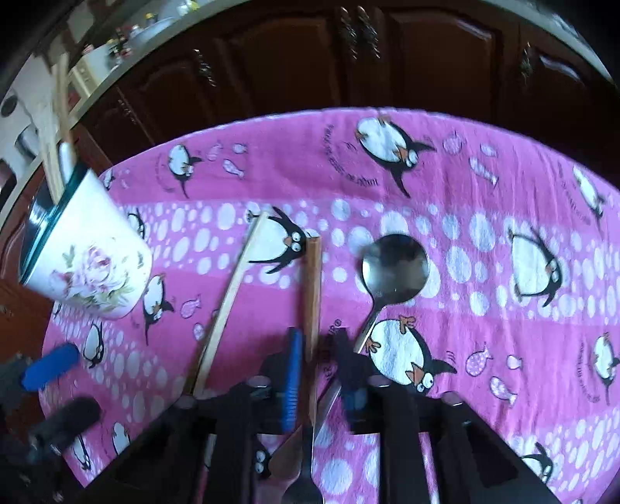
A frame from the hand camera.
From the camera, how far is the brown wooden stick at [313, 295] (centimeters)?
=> 13.9 cm
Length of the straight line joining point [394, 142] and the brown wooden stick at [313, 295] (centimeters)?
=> 11.6 cm
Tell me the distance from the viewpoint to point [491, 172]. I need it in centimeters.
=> 11.9 cm
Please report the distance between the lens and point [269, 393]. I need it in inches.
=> 3.0 in
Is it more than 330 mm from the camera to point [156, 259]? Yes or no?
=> no
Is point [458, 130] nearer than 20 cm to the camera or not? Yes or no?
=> yes
